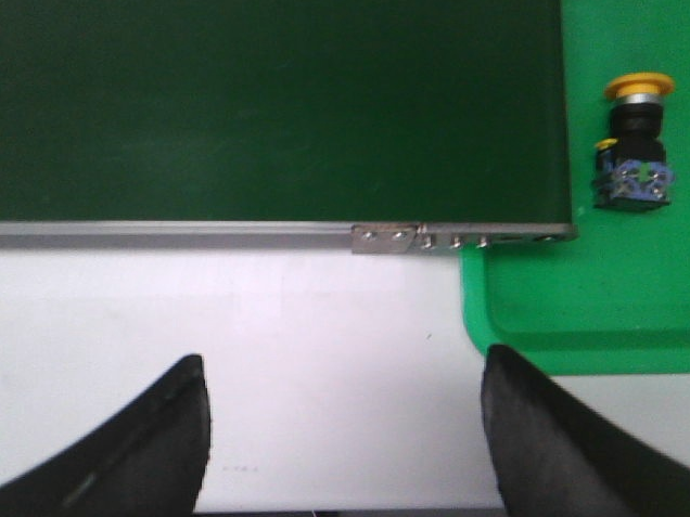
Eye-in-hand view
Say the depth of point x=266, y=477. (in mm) About 309 millimeters.
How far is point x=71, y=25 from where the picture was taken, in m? Close to 0.280 meters.
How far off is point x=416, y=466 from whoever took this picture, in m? Around 0.311 meters.
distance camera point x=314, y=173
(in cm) Maybe 27.1 centimeters.
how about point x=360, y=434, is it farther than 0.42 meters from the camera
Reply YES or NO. NO
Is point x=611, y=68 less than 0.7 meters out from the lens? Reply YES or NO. YES
